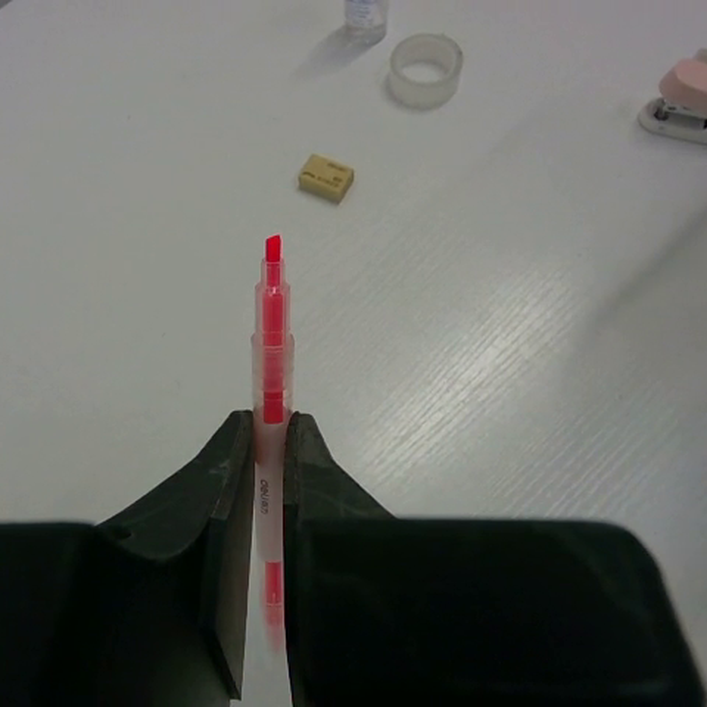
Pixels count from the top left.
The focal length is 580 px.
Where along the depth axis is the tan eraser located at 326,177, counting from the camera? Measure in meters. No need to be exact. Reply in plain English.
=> The estimated depth of the tan eraser located at 326,177 from the camera is 0.38 m.
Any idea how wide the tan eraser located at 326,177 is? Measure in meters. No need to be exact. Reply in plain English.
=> The breadth of the tan eraser located at 326,177 is about 0.03 m.
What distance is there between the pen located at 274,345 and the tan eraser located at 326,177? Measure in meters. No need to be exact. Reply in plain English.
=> The distance from the pen located at 274,345 to the tan eraser located at 326,177 is 0.28 m.
